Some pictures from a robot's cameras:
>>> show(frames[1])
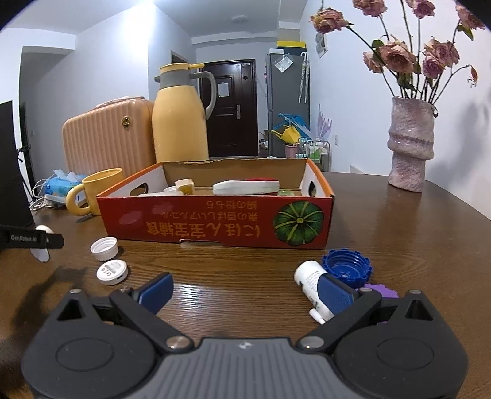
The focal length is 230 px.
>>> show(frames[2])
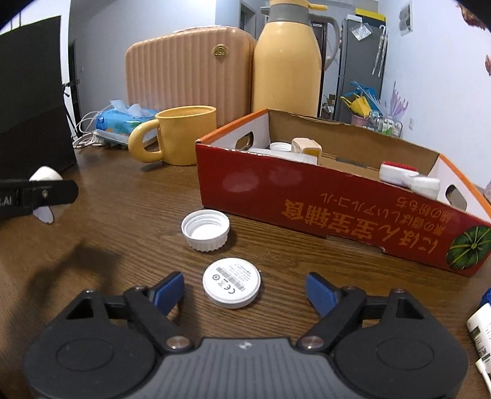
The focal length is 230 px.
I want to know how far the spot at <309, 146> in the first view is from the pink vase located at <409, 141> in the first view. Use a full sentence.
distance from the spot at <309, 146> in the first view to the pink vase located at <409, 141> in the first view is roughly 1.462m
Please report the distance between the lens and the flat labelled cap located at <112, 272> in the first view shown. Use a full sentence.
The image puts the flat labelled cap located at <112, 272> in the first view shown at a depth of 0.226m.
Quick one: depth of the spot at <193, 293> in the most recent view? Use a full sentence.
The distance from the camera to the spot at <193, 293> in the most recent view comes out to 0.154m.
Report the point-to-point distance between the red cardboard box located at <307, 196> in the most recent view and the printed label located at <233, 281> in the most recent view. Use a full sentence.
Measured point to point, the red cardboard box located at <307, 196> in the most recent view and the printed label located at <233, 281> in the most recent view are 0.089m apart.
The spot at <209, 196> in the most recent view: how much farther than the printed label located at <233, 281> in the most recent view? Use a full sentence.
The difference in camera distance, the spot at <209, 196> in the most recent view minus the printed label located at <233, 281> in the most recent view, is 0.072m.
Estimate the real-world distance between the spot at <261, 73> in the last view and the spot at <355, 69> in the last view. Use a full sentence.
The Euclidean distance from the spot at <261, 73> in the last view to the spot at <355, 69> in the last view measures 2.617m.
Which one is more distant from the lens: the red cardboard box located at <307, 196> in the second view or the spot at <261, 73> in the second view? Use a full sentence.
Between the red cardboard box located at <307, 196> in the second view and the spot at <261, 73> in the second view, the one lying at greater depth is the spot at <261, 73> in the second view.
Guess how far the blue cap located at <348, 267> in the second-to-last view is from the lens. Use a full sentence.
The depth of the blue cap located at <348, 267> in the second-to-last view is 0.216m.
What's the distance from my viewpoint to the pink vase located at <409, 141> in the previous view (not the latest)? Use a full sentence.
In camera coordinates, the pink vase located at <409, 141> in the previous view (not the latest) has a depth of 0.421m.
